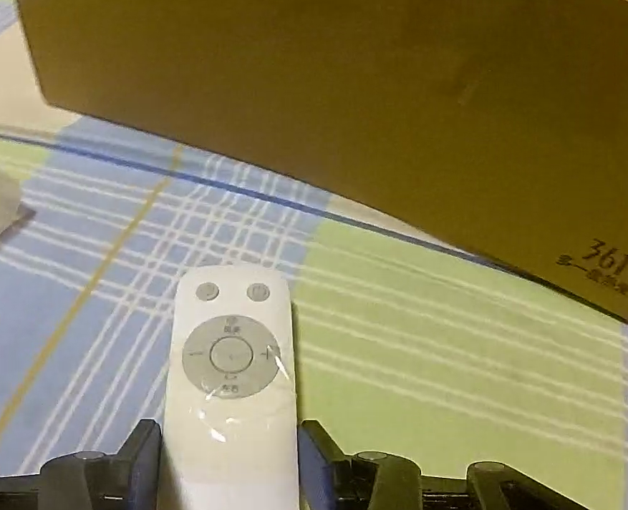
What's the camera-distance offset of point column 22, row 209 beyond point column 87, row 468? Reply in plain English.
Answer: Relative to the camera, point column 22, row 209 is deeper than point column 87, row 468 by 13.2 cm.
What's the straight distance from point column 7, row 433 over to point column 87, row 468? Reply in plain English.
Answer: The distance from point column 7, row 433 to point column 87, row 468 is 8.9 cm.
What distance is point column 248, row 491 from the camera at? Reply in plain English.
Answer: The distance between the lens and point column 248, row 491 is 12.2 cm.
Is point column 535, row 415 nearer the camera than point column 601, row 293, or is it the reverse? Reply in plain English.
Answer: When point column 535, row 415 and point column 601, row 293 are compared by distance to the camera, the closer is point column 535, row 415.
Find the depth of point column 96, row 258. Reply in plain English.
Answer: Point column 96, row 258 has a depth from the camera of 20.5 cm.
distance from camera to point column 7, row 433? Reply in plain English.
Answer: Measured from the camera, point column 7, row 433 is 15.0 cm away.
Calculate the distance from point column 22, row 209 to point column 96, row 258. Reply in plain English.
Answer: Point column 22, row 209 and point column 96, row 258 sit about 5.3 cm from each other.
